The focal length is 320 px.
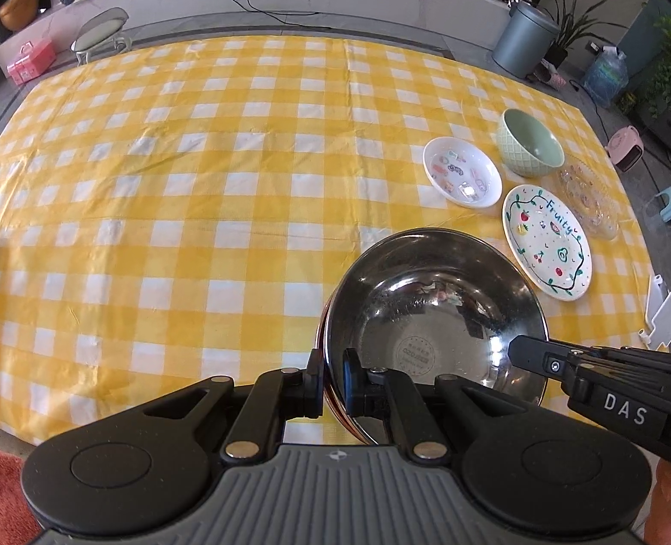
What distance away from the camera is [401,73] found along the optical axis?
1.257 feet

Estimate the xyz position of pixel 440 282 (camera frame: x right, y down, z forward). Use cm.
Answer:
(5.8, 0.5, 17.0)

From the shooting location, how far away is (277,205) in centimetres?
27.4

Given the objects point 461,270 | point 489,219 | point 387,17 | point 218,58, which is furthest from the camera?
point 387,17

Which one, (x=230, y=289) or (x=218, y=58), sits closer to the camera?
(x=230, y=289)

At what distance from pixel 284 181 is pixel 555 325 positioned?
305mm

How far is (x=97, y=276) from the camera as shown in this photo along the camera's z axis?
0.745ft

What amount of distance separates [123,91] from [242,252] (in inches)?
12.69

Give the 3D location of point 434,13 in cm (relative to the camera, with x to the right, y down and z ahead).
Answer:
(48.1, -126.6, 112.3)

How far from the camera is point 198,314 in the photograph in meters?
0.231

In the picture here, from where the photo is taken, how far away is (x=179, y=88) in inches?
12.70

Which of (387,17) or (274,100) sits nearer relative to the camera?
(274,100)

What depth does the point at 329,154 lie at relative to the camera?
304 millimetres

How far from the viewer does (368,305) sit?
0.157m

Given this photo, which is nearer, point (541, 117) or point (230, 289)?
point (230, 289)

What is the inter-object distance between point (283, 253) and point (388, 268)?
0.123 metres

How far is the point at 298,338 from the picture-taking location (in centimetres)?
23.5

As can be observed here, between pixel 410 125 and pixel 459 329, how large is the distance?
0.265 metres

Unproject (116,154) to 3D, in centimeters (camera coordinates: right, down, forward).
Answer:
(-24.1, -13.1, 27.5)

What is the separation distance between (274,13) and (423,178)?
4.692ft

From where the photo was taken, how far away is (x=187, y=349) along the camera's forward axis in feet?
0.722

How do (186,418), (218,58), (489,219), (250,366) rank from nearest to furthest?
(186,418) → (250,366) → (489,219) → (218,58)

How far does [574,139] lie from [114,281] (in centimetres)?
68.7
